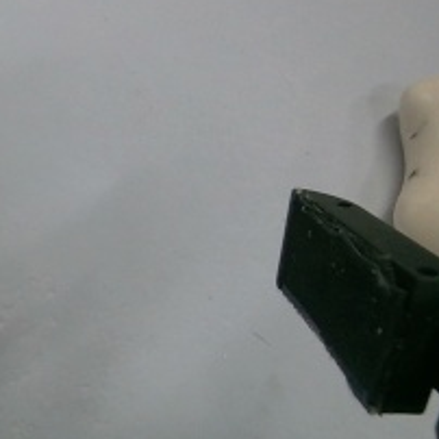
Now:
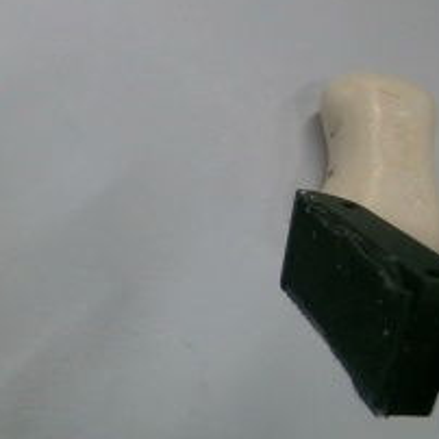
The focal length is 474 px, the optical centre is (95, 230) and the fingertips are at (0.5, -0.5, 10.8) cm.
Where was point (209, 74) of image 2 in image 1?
[283, 63]
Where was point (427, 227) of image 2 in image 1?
out of view
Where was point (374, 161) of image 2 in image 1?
out of view
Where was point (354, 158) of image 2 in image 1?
out of view
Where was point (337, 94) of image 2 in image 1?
[421, 95]
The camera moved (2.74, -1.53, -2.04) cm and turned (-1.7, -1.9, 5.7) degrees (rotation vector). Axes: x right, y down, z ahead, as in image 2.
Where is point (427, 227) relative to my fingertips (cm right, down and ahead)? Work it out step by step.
Match in image 1: out of view, so can't triangulate
Depth by eye ≈ 17.6 cm
Right of the camera = (x − centre x) × depth / focal length = (427 − 95) × 17.6 / 474 = 12.3 cm
Down from the camera = (y − centre y) × depth / focal length = (227 − 230) × 17.6 / 474 = -0.1 cm
Offset = (right, down, depth) − fingertips = (12.3, -0.1, 17.6) − (0.5, -0.5, 10.8) = (11.8, 0.4, 6.8) cm
Between the fingers? no
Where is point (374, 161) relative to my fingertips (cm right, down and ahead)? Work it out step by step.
Match in image 1: out of view, so can't triangulate
Depth by eye ≈ 18.6 cm
Right of the camera ≈ 11.1 cm
Down from the camera ≈ -2.7 cm
Offset = (right, down, depth) − fingertips = (11.1, -2.7, 18.6) − (0.5, -0.5, 10.8) = (10.6, -2.2, 7.8) cm
Between the fingers? no
